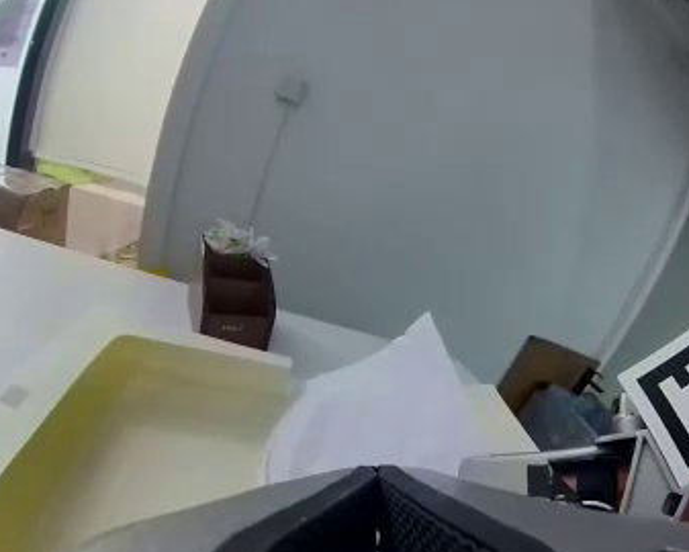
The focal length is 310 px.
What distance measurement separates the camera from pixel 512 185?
3.488ft

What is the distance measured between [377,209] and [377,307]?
37.2cm

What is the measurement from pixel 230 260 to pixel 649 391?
1.548 feet

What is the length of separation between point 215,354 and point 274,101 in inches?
35.75

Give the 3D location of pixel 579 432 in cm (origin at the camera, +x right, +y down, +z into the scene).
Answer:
(104.1, 67.4, 103.2)

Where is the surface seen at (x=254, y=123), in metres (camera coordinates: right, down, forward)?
(-0.293, -0.496, 0.959)

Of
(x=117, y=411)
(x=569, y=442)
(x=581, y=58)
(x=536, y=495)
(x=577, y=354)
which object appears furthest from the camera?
(x=577, y=354)

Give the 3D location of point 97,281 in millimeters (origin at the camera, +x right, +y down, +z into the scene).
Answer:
(-419, -2, 457)

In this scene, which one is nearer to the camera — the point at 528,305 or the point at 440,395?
the point at 440,395

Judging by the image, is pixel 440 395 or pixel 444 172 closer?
pixel 440 395

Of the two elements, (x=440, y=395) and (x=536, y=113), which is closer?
(x=440, y=395)

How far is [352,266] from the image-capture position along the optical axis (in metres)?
1.12

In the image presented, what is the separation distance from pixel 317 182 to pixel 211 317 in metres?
0.74

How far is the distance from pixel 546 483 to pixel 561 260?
4.473 feet

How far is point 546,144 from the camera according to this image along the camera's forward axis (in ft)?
3.35

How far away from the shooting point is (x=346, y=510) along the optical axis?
0.252 feet

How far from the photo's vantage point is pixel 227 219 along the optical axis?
104.3 centimetres

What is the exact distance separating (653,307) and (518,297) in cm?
128.0

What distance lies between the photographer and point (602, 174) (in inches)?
42.19

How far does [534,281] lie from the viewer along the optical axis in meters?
1.20

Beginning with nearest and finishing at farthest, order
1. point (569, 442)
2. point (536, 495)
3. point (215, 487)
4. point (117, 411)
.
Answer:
point (536, 495) < point (215, 487) < point (117, 411) < point (569, 442)

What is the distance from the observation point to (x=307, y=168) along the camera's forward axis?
1.01 meters

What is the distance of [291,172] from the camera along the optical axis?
1012 millimetres
